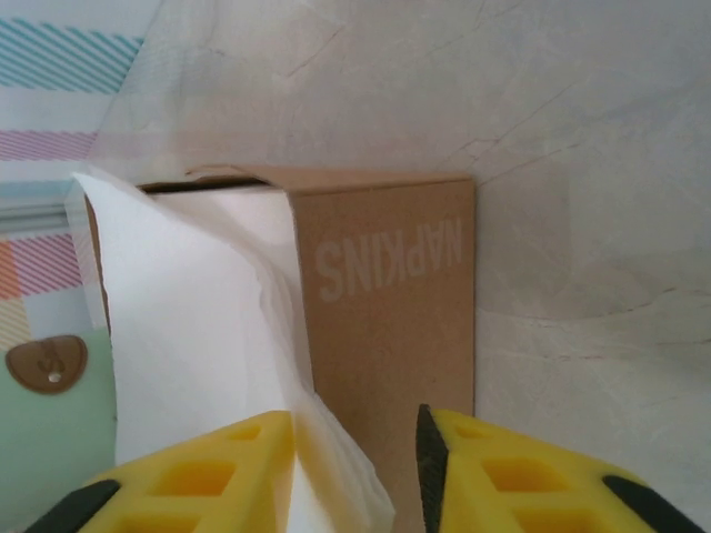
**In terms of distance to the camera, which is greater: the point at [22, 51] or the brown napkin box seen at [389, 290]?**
point at [22, 51]

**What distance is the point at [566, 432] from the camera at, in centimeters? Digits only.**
11.1

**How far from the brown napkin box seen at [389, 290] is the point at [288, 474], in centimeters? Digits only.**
4.3

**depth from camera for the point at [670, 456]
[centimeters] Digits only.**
9.4

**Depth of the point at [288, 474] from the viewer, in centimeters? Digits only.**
7.9

